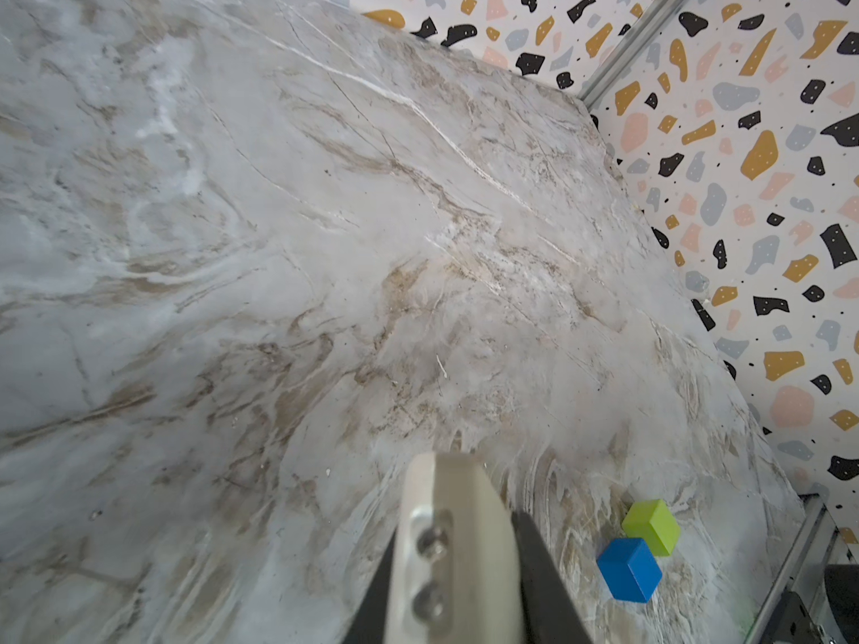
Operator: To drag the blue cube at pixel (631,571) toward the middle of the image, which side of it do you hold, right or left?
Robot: left
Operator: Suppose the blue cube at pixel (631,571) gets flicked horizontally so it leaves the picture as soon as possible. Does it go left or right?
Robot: right
